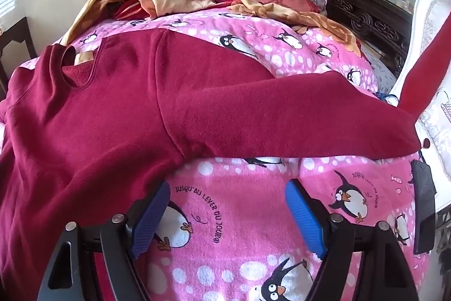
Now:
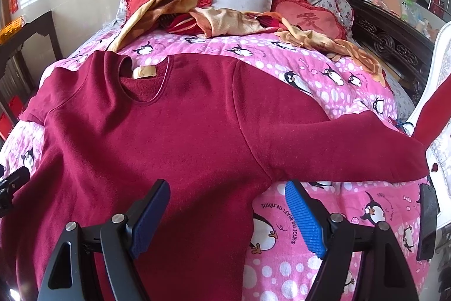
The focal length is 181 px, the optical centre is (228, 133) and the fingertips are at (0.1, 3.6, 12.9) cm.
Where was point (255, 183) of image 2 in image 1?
[162, 160]
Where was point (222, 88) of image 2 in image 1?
[147, 61]
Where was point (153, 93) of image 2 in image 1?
[87, 77]
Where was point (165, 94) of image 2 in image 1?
[96, 76]
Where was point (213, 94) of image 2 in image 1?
[139, 68]
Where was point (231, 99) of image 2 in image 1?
[153, 69]
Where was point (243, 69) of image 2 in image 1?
[171, 38]
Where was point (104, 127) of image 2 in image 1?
[45, 117]
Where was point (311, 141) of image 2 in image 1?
[241, 104]
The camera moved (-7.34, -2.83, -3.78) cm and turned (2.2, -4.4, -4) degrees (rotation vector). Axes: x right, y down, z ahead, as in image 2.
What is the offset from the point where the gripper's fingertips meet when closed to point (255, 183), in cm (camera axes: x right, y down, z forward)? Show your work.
Match in image 1: (162, 160)
Lens distortion: small
Corrected for the turn = (162, 160) rotated by (-2.2, 4.4, 4) degrees = (175, 162)
Shift in x = 175 - 255 = -80 px
Pixels from centre = 175 - 228 = -53 px
Depth = (focal length * move right - pixels from centre * move ahead) / shift = (181 * (-7.34) - (-53) * (-3.78)) / (-80) = (-1328.54 - 200.34) / (-80) = -1528.88 / (-80) = 19.1 cm
Right of the camera ≈ 3.0 cm
Down from the camera ≈ 5.5 cm
Offset = (right, down, depth) - fingertips = (3.0, 5.5, 19.1) - (0.1, 3.6, 12.9) = (2.9, 1.9, 6.2) cm
Between the fingers? no
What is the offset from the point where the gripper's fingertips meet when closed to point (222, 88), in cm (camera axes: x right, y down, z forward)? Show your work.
Match in image 1: (147, 61)
Lens distortion: too large to triangulate
Estimated depth ≈ 25.4 cm
Right of the camera = (x - centre x) * depth / focal length = (222 - 228) * 25.4 / 181 = -0.8 cm
Down from the camera = (y - centre y) * depth / focal length = (88 - 133) * 25.4 / 181 = -6.3 cm
Offset = (right, down, depth) - fingertips = (-0.8, -6.3, 25.4) - (0.1, 3.6, 12.9) = (-0.9, -9.9, 12.5) cm
Between the fingers? no
